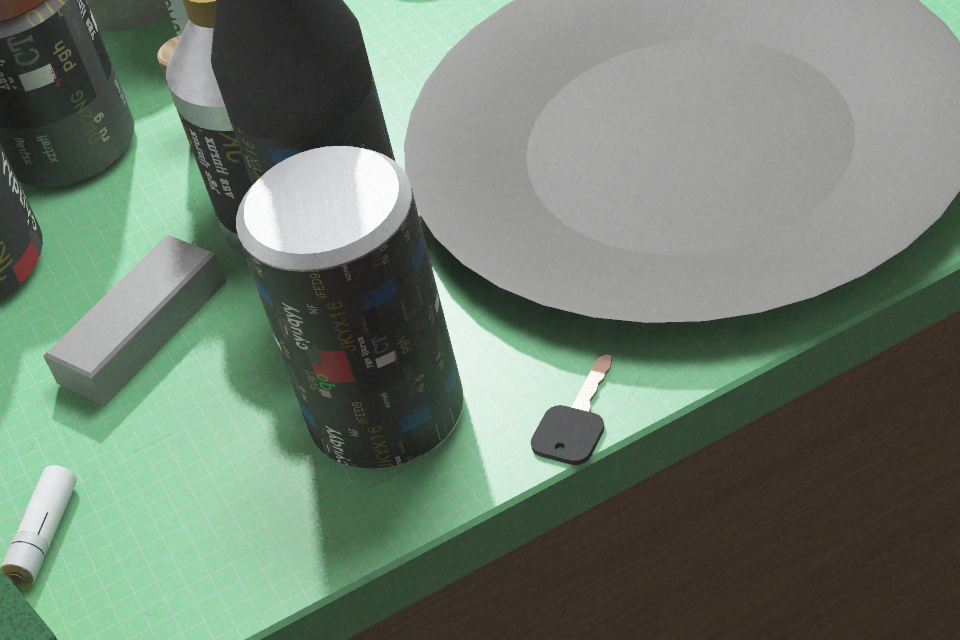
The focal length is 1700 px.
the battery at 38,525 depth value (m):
0.679
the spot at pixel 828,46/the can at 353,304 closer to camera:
can at 353,304
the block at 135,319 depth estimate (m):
0.741
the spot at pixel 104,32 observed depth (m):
0.936
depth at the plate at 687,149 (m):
0.786
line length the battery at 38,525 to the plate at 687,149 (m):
0.334
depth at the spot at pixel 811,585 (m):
1.728
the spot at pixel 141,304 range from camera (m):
0.747
